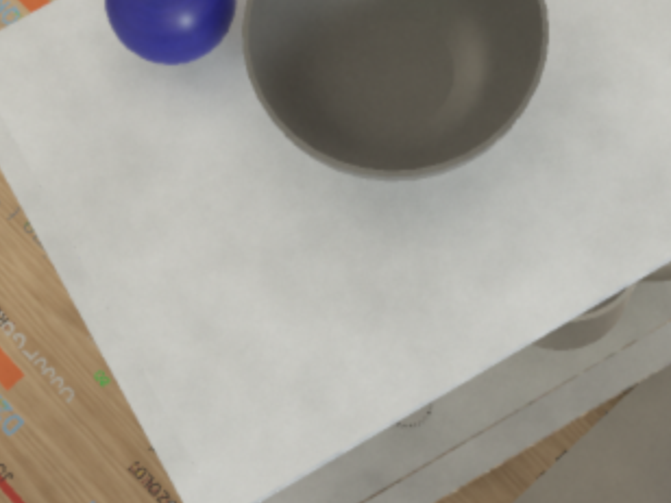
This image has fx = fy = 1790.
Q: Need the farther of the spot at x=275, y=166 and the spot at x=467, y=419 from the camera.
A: The spot at x=467, y=419, by depth.
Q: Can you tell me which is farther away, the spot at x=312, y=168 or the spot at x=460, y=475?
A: The spot at x=460, y=475.
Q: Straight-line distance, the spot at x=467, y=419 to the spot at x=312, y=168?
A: 24.0 centimetres or so.
